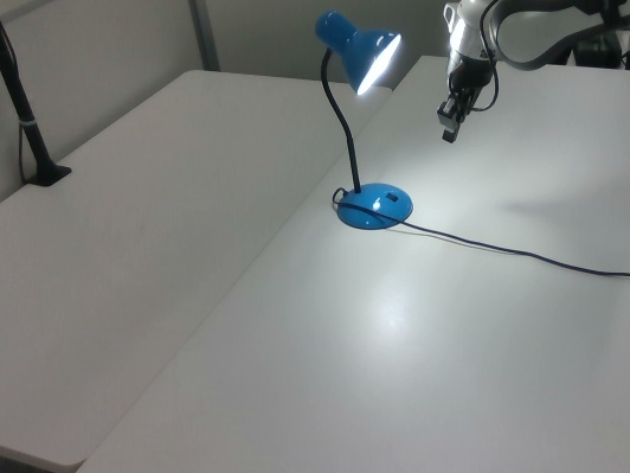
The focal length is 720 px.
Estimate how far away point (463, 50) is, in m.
1.08
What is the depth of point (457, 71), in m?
1.12
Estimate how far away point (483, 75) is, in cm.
111.8
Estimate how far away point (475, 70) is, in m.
1.11
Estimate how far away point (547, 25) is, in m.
0.92
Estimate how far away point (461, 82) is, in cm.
112.8
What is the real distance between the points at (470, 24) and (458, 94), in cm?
12.0
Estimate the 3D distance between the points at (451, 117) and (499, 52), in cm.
18.8
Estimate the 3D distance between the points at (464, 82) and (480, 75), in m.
0.03
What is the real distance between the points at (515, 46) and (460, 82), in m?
0.19
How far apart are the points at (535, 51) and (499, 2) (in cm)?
12.5
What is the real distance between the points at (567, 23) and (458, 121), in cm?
31.8
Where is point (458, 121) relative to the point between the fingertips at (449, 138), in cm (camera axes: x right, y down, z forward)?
1.1, -2.0, -4.9
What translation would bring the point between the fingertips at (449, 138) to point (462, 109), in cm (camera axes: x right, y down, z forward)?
1.4, -3.5, -7.0
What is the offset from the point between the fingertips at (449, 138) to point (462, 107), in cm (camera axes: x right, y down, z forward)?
1.5, -3.9, -7.0
